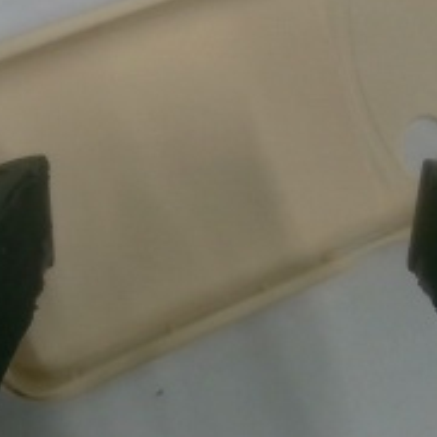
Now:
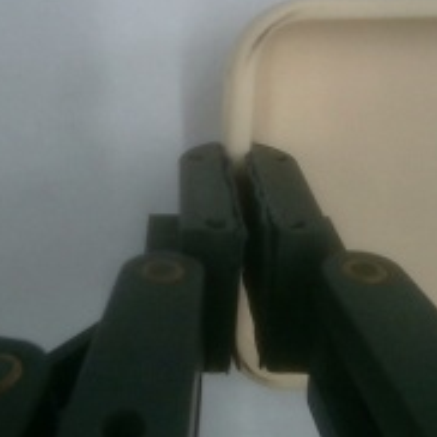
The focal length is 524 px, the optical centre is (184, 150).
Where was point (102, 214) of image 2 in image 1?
out of view
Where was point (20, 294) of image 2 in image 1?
out of view
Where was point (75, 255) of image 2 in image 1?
out of view
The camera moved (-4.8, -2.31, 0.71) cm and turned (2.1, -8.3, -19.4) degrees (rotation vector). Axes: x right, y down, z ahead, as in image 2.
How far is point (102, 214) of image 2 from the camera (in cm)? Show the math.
Match in image 1: out of view, so can't triangulate
Depth: about 12.1 cm
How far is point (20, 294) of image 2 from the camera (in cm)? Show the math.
Match in image 1: out of view, so can't triangulate
Depth: about 12.1 cm
